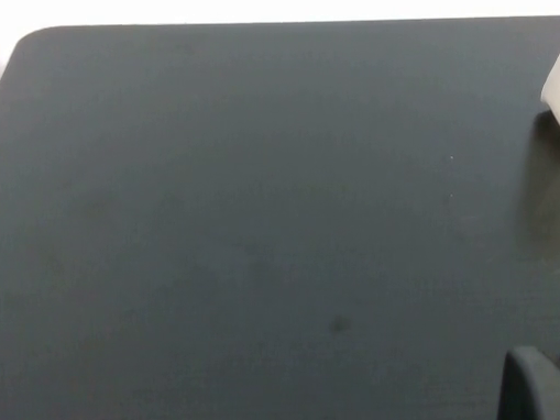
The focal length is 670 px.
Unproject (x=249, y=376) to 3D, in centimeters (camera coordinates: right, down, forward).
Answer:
(-1.2, 6.4, 25.3)

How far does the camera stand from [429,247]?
12.49 inches

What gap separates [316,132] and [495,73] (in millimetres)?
157

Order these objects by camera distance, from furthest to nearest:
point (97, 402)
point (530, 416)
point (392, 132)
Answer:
point (392, 132)
point (97, 402)
point (530, 416)

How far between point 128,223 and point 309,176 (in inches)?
3.86

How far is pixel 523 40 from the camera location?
50.8 cm

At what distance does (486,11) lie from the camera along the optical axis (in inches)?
22.03

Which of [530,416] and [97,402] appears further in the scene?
[97,402]

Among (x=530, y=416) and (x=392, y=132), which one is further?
(x=392, y=132)

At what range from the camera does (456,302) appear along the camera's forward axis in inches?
11.48

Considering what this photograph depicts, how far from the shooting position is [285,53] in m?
0.458

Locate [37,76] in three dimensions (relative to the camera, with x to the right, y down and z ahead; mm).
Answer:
(-144, -79, 407)

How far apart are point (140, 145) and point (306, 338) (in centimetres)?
15.3

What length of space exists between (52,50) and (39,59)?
1.5 centimetres

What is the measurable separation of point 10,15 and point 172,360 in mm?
348

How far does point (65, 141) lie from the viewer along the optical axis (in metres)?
0.359

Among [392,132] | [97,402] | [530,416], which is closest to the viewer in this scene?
[530,416]

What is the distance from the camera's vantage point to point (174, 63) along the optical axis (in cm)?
43.3

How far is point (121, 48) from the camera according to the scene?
442 mm

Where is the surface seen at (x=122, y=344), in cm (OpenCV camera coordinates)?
(-6.1, 5.2, 25.9)

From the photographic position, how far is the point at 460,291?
29.6 cm

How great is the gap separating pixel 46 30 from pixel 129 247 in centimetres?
22.2

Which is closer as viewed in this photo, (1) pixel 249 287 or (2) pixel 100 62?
(1) pixel 249 287
